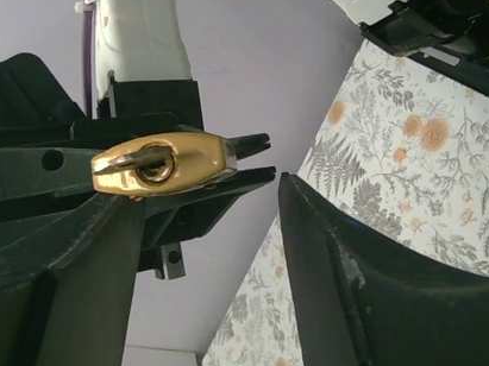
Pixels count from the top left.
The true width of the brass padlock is 0.5 in.
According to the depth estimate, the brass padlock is 4.0 in from the camera.
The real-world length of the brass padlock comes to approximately 1.3 in.
